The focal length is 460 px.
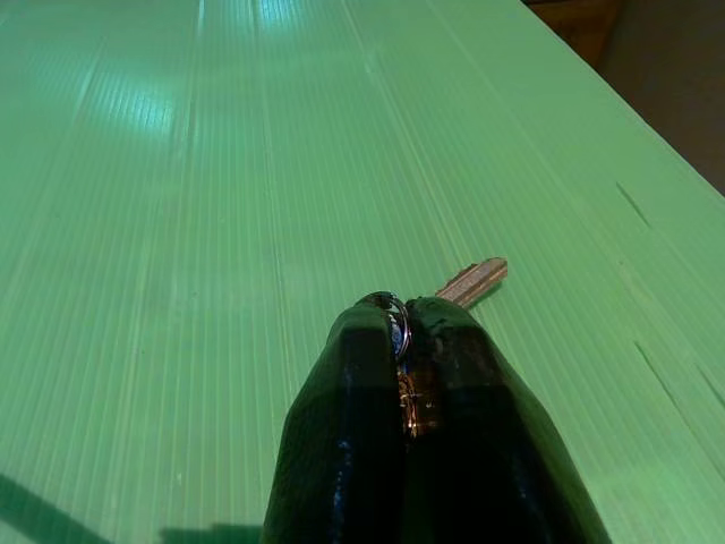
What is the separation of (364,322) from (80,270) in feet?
0.32

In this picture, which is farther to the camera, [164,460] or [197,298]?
[197,298]

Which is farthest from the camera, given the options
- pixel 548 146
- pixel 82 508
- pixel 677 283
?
pixel 548 146

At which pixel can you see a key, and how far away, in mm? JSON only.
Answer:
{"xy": [476, 278], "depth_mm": 120}

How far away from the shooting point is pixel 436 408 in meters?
0.07

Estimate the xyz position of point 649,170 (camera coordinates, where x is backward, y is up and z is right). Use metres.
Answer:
(-0.142, 0.030, 0.089)

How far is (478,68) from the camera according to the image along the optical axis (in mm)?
186

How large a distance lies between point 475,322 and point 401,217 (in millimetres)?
57

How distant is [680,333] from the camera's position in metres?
0.11

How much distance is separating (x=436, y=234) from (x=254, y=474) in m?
0.08

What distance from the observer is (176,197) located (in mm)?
151

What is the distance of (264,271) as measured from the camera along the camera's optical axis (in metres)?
0.13

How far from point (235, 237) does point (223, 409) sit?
0.174 ft

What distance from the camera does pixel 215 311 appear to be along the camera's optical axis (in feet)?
0.40

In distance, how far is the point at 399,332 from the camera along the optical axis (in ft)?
0.30

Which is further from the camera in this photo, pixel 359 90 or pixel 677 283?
pixel 359 90

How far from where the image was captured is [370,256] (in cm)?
13.0

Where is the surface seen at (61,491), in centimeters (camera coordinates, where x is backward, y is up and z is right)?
(-9.8, -4.8, -6.4)
